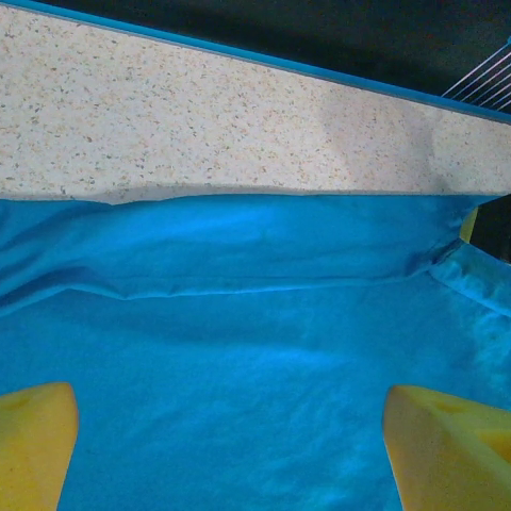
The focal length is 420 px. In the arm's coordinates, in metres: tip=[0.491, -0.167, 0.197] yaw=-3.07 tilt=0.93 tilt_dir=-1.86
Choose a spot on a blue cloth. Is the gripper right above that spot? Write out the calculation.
Blue cloth: at (230, 335)
Spot straight below the gripper: (101, 413)
Error right in the picture ~ 0.081 m
Error up in the picture ~ 0.052 m
Picture right, in the arm's axes = (cos(yaw), sin(yaw)) = (cos(-3.07), sin(-3.07)) = (-0.997, -0.072)
Picture up, in the arm's axes = (-sin(yaw), cos(yaw)) = (0.072, -0.997)
Move = error right * picture right + error up * picture up = 0.081 * (-0.997, -0.072) + 0.052 * (0.072, -0.997) = (-0.077, -0.058) m
Goal = tip + move = (0.491, -0.167) + (-0.077, -0.058) = (0.414, -0.225) m
Length of the move = sqrt((-0.077)**2 + (-0.058)**2) = 0.096 m
Lined up (within 0.02 m)? 0.096 >= 0.02, so no
